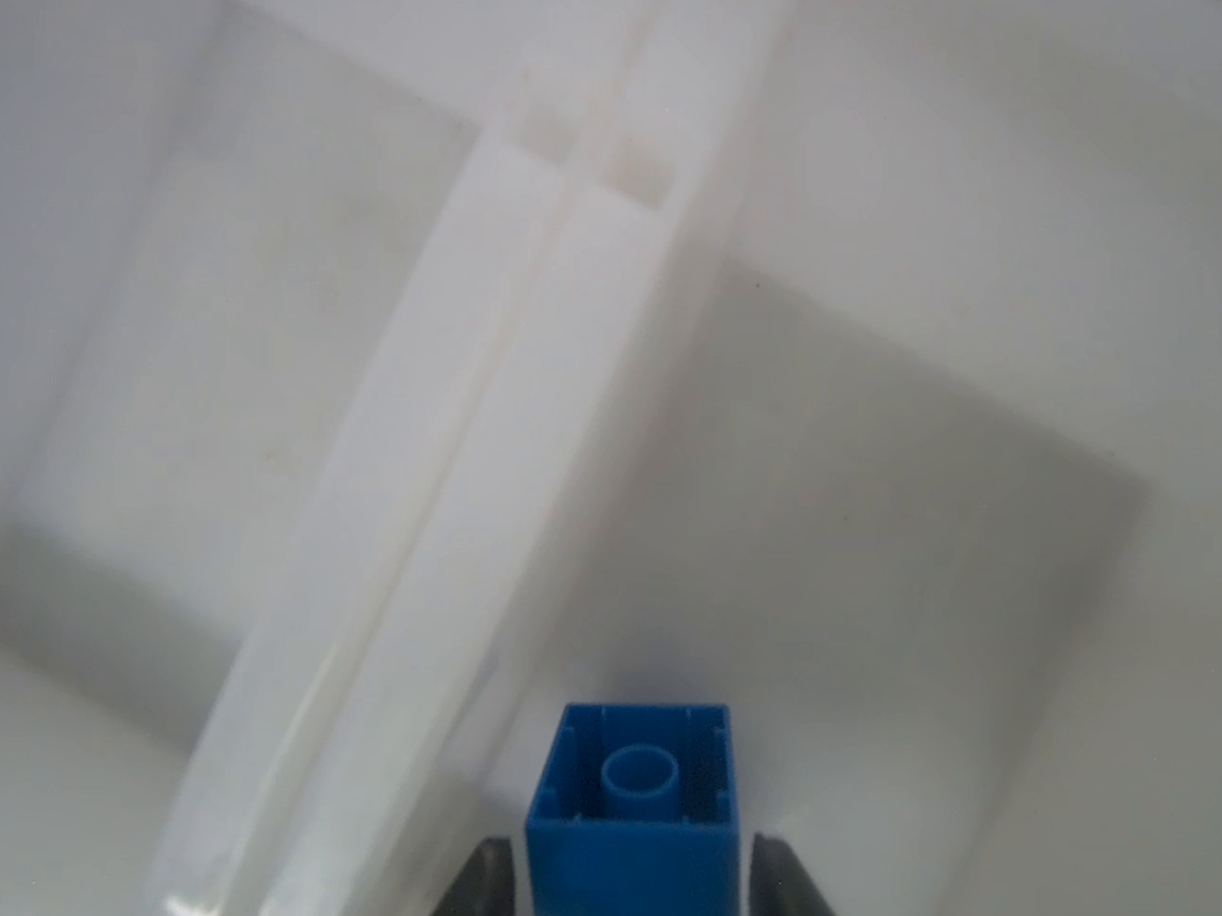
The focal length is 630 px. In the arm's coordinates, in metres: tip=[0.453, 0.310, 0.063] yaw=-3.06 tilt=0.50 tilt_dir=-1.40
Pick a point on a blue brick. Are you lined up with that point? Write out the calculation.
Blue brick: pixel (634, 888)
Spot straight below the gripper: (625, 874)
Gap right in the picture ~ 0.001 m
Gap up in the picture ~ -0.002 m
Picture right, in the arm's axes = (cos(yaw), sin(yaw)) = (cos(-3.06), sin(-3.06)) = (-0.997, -0.082)
Picture up, in the arm's axes = (-sin(yaw), cos(yaw)) = (0.082, -0.997)
Move = gap right * picture right + gap up * picture up = 0.001 * (-0.997, -0.082) + (-0.002) * (0.082, -0.997) = (-0.001, 0.002) m
Goal = tip + move = (0.453, 0.310) + (-0.001, 0.002) = (0.452, 0.312) m
Distance to move = sqrt((-0.001)**2 + 0.002**2) = 0.002 m
Lined up (within 0.02 m)? 0.002 < 0.02, so yes
